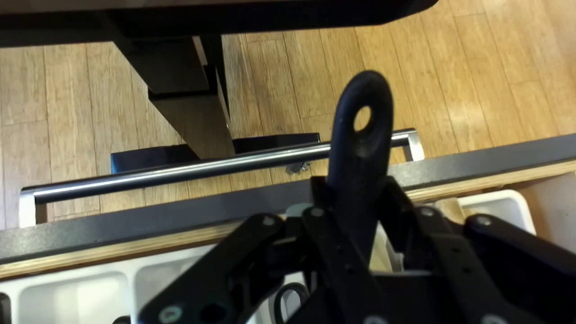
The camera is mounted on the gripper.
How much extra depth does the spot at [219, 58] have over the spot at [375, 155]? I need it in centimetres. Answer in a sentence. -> The difference in camera distance, the spot at [219, 58] minus the spot at [375, 155], is 94 centimetres.
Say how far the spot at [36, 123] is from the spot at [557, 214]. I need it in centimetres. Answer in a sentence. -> A straight line from the spot at [36, 123] to the spot at [557, 214] would be 134 centimetres long.
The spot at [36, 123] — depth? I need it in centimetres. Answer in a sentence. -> From the viewpoint of this photo, the spot at [36, 123] is 108 centimetres away.
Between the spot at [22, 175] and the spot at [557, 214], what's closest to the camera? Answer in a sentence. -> Between the spot at [22, 175] and the spot at [557, 214], the one that comes first in depth is the spot at [557, 214].
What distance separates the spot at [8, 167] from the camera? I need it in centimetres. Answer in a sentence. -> The z-distance from the camera to the spot at [8, 167] is 105 centimetres.
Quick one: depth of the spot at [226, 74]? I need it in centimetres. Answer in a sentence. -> From the viewpoint of this photo, the spot at [226, 74] is 118 centimetres away.
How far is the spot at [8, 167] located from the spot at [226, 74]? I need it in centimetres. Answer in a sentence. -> The distance of the spot at [8, 167] from the spot at [226, 74] is about 76 centimetres.
